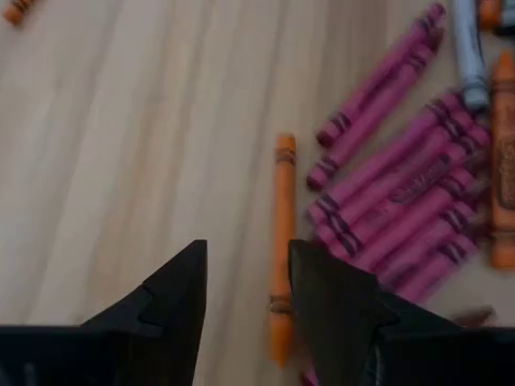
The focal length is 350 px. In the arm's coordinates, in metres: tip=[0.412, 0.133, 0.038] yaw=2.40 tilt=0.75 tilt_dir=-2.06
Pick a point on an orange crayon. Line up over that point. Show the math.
Orange crayon: at (505, 183)
Spot straight below the gripper: (267, 273)
Offset right in the image: about 0.090 m
Offset up in the image: about 0.029 m
Image right, in the arm's axes = (cos(yaw), sin(yaw)) = (cos(2.40), sin(2.40)) = (-0.737, 0.675)
Image up, in the arm's axes = (-sin(yaw), cos(yaw)) = (-0.675, -0.737)
Move = offset right * image right + offset up * image up = 0.090 * (-0.737, 0.675) + 0.029 * (-0.675, -0.737) = (-0.086, 0.039) m
Target = tip + move = (0.412, 0.133) + (-0.086, 0.039) = (0.326, 0.172) m
Distance to move = sqrt((-0.086)^2 + 0.039^2) = 0.094 m
Lined up before the move (within 0.02 m)? 0.094 >= 0.02, so no
